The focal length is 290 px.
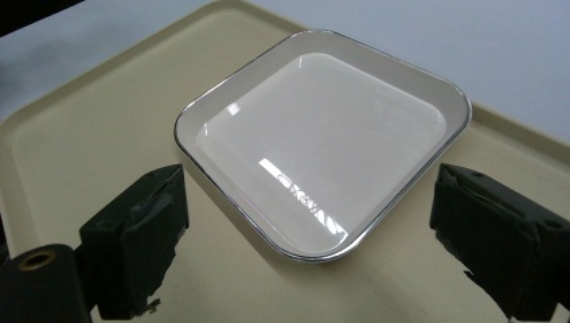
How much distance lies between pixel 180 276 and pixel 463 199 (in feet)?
0.478

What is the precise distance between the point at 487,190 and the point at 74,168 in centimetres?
26.0

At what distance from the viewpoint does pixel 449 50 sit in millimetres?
233

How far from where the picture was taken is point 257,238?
16.8 cm

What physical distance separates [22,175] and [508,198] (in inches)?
11.94

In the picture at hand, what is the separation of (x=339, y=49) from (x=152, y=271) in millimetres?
219

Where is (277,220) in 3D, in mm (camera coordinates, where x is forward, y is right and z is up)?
(172, -4, -35)

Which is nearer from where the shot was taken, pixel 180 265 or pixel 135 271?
pixel 135 271

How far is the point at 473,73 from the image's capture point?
0.704ft

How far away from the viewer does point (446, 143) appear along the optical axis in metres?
0.165

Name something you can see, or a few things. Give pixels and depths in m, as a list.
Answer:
- dish (323, 144): 0.197 m

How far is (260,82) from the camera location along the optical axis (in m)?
0.240

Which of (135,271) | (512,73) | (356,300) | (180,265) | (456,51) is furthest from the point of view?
(456,51)

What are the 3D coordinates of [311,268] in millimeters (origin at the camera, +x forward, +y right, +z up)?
(153, 14, -56)

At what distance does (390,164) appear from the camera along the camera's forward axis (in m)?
0.179

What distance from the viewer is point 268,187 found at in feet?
0.610

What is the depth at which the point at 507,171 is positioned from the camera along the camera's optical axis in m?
0.163

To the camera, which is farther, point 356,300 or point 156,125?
point 156,125
